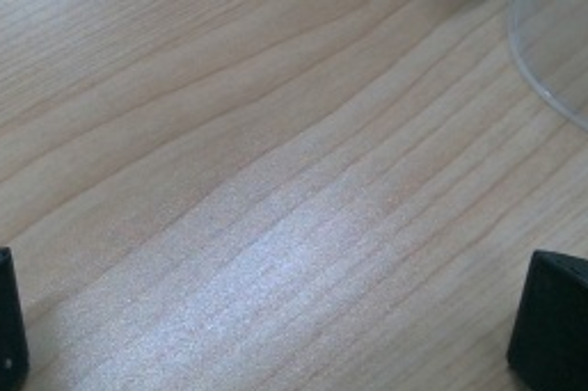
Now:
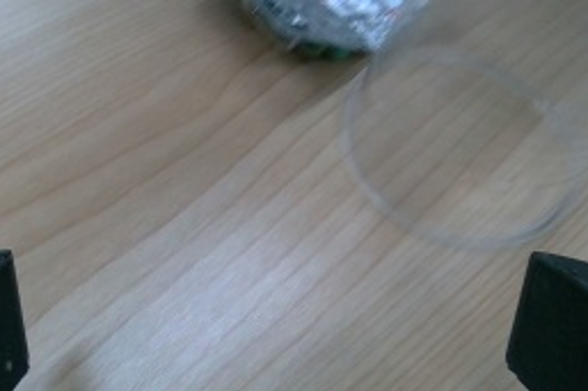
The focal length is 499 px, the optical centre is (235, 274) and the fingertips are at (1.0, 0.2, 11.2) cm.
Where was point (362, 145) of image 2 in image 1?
[533, 48]
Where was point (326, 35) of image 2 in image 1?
out of view
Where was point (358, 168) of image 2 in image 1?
[530, 71]
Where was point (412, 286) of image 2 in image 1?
out of view
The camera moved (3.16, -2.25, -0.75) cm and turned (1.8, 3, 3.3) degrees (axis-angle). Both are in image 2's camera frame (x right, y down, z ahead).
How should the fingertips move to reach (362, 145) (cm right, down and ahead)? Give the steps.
In image 1: (533, 48)
Lens distortion: small
Without the rotation = (533, 48) rotated by (-1.8, -3, -3.3) degrees = (483, 57)
Disparity in x = 483 - 362 = 121 px
Pixels from centre = 483 - 235 = 248 px
Depth = (focal length · move right - pixels from centre · move ahead) / disparity = (499 · 3.16 - 248 · (-0.75)) / 121 = (1576.84 - (-186)) / 121 = 1762.84 / 121 = 14.6 cm
Right of the camera = (x - centre x) · depth / focal length = (362 - 235) · 14.6 / 499 = 3.7 cm
Down from the camera = (y - centre y) · depth / focal length = (145 - 274) · 14.6 / 499 = -3.8 cm
Offset = (right, down, depth) - fingertips = (3.7, -3.8, 14.6) - (1.0, 0.2, 11.2) = (2.7, -4.0, 3.4) cm
Between the fingers? no
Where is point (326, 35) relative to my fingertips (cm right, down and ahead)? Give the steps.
In image 1: out of view, so can't triangulate
Depth ≈ 14.5 cm
Right of the camera = (x - centre x) · depth / focal length = (326 - 235) · 14.5 / 499 = 2.6 cm
Down from the camera = (y - centre y) · depth / focal length = (35 - 274) · 14.5 / 499 = -6.9 cm
Offset = (right, down, depth) - fingertips = (2.6, -6.9, 14.5) - (1.0, 0.2, 11.2) = (1.6, -7.1, 3.3) cm
Between the fingers? no
